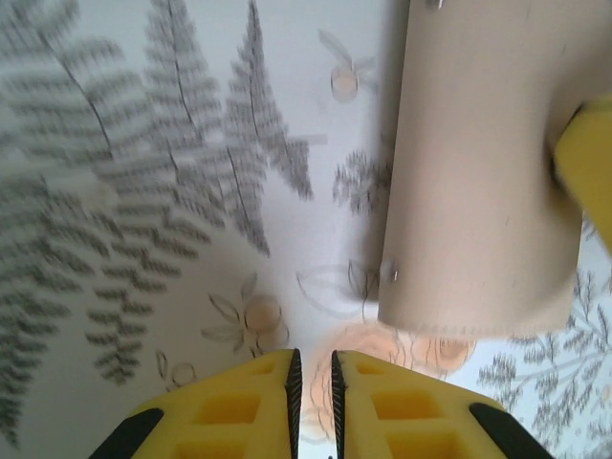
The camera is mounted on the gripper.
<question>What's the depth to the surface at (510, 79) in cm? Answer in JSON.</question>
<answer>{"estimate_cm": 9.8}</answer>
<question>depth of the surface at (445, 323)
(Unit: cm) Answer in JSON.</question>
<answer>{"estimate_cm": 10.3}</answer>
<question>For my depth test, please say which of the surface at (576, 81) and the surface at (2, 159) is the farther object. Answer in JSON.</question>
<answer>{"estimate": "surface at (576, 81)"}</answer>
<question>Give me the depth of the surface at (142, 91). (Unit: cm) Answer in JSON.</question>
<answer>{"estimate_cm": 8.0}</answer>
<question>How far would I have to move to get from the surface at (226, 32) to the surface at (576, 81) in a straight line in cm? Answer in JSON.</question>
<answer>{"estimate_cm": 9.8}</answer>
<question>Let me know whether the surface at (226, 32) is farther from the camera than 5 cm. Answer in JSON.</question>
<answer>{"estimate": true}</answer>
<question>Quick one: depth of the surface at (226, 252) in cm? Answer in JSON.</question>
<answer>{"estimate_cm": 9.4}</answer>
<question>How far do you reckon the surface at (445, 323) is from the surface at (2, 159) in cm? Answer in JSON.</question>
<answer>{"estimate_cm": 10.9}</answer>
